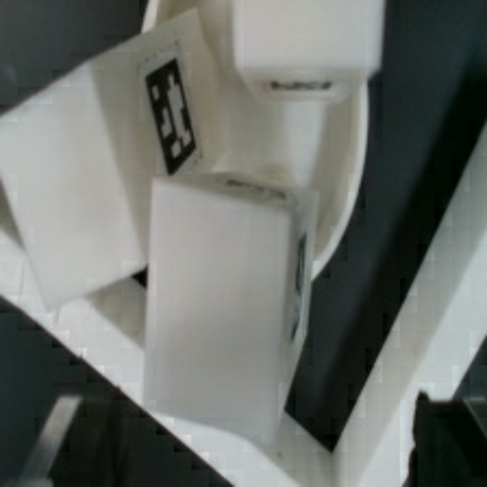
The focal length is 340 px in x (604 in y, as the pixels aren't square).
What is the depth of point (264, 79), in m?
0.102
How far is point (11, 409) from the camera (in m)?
0.242
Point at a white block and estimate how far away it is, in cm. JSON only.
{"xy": [79, 159], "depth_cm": 9.6}
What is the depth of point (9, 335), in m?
0.228
